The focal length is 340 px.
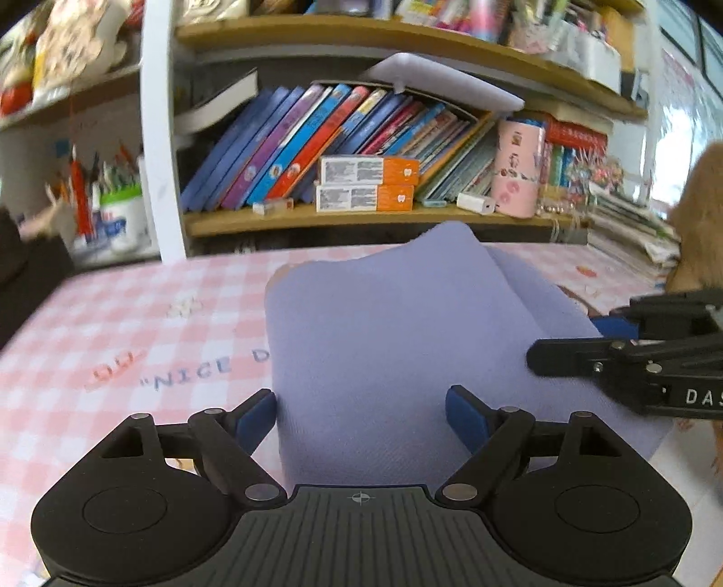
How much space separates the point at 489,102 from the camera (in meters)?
0.413

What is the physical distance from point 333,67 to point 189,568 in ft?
2.031

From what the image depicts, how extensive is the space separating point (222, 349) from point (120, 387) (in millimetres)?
93

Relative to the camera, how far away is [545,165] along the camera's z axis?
598mm

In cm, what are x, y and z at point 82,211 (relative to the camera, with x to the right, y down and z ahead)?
(-41.3, -14.8, 35.5)

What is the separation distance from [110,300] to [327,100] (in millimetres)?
405

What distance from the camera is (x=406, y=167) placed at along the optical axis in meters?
0.454

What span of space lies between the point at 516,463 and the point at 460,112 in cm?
55.8

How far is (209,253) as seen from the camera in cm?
46.9

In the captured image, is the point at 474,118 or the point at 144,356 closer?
the point at 144,356

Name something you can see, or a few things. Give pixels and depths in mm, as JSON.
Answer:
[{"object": "pink-checked tabletop", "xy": [135, 317], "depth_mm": 291}]

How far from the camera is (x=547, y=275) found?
40.7 cm

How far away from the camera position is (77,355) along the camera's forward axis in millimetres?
232

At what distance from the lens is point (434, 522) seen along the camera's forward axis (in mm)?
51

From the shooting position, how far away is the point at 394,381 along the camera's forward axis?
0.138 meters

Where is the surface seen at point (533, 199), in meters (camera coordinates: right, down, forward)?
(0.289, -0.190, 0.494)

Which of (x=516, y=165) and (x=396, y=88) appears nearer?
(x=396, y=88)

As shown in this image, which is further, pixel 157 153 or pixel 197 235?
pixel 197 235
